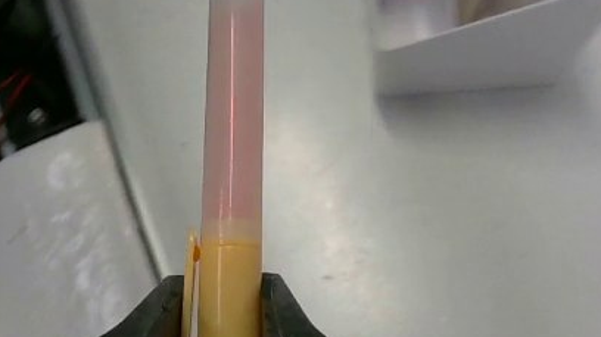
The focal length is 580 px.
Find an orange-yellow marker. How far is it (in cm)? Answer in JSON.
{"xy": [233, 171], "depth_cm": 13.3}
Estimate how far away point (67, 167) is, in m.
0.484
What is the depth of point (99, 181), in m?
0.475
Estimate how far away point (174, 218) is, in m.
0.461
